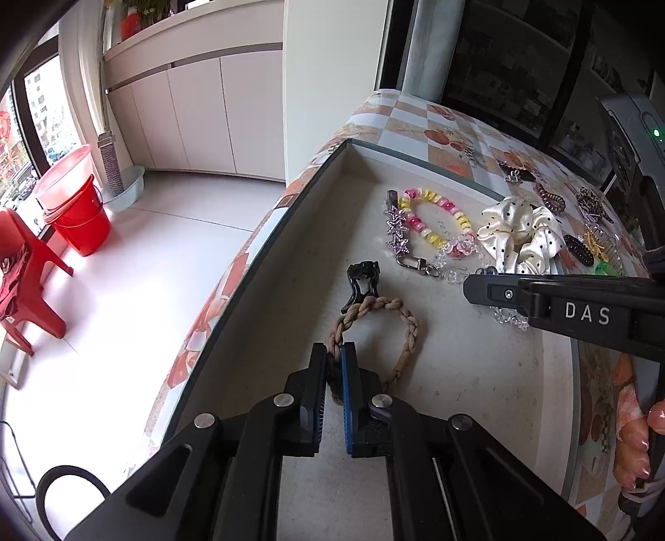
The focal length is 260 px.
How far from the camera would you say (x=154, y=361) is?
2.130 feet

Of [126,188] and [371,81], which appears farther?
[126,188]

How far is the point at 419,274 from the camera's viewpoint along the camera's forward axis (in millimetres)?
166

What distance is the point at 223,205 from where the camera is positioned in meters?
1.01

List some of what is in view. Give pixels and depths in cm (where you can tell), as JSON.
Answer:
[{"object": "red bucket", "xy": [81, 216]}, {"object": "shallow grey tray", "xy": [291, 233], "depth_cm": 15.0}, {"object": "braided tan hair tie", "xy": [376, 333]}]

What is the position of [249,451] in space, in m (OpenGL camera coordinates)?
(-0.022, -0.042, -0.053)

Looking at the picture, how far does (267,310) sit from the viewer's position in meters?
0.14

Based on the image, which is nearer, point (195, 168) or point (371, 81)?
point (371, 81)

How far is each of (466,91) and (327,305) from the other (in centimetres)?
106.8

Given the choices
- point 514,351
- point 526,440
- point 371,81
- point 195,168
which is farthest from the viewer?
point 195,168

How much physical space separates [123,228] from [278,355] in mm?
1339

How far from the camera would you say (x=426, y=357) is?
0.446 ft

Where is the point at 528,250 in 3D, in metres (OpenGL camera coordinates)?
(0.152, 0.027, -0.159)

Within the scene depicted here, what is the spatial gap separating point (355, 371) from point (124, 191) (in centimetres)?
148.7

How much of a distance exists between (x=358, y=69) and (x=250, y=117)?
484 mm

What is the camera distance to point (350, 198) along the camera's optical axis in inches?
7.95

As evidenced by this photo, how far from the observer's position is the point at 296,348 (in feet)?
0.43

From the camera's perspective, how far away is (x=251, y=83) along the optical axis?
25.68 inches
